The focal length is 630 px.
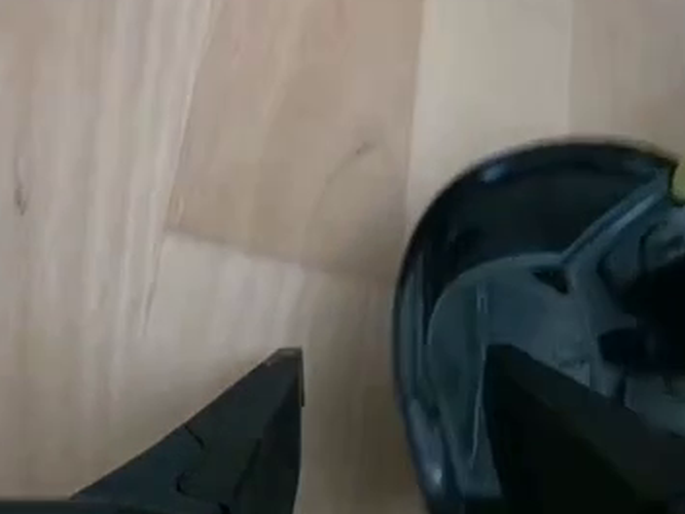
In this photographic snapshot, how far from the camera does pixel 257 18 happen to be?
133mm

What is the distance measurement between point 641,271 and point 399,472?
63mm

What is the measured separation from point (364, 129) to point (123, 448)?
8.2 cm

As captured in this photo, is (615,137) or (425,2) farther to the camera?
(615,137)

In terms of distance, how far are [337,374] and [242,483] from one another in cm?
6.2

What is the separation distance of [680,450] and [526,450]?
0.076 ft

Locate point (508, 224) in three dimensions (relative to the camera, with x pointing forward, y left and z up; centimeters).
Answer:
(11.9, -3.1, 0.6)

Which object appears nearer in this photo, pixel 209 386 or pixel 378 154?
pixel 209 386

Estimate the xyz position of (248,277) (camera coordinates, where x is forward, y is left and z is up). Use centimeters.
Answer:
(12.0, 1.8, -0.4)

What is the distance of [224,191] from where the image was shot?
0.12m

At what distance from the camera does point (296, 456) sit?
0.10 metres

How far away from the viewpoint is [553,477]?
80 millimetres

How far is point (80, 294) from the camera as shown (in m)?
0.10

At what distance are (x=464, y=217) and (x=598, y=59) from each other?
0.10 meters

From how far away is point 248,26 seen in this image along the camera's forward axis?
13.2cm

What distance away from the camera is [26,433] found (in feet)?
0.32

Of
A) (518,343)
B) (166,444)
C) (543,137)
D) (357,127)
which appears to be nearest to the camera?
(166,444)

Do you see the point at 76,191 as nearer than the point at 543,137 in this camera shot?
Yes

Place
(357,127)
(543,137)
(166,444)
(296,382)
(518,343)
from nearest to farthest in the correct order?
(166,444)
(296,382)
(518,343)
(357,127)
(543,137)

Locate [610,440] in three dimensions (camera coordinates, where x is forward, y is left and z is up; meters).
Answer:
(0.071, -0.030, -0.021)

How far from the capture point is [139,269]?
0.362 feet

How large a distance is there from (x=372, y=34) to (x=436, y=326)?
0.08 meters

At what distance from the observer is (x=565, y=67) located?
7.03 inches
